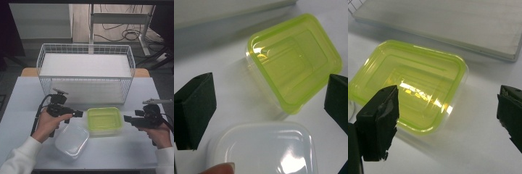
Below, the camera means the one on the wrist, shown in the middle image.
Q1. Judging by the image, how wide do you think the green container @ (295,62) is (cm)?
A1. The green container @ (295,62) is approximately 14.1 cm in width.

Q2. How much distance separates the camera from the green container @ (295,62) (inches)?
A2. From where the picture was taken, the green container @ (295,62) is about 11.2 in away.

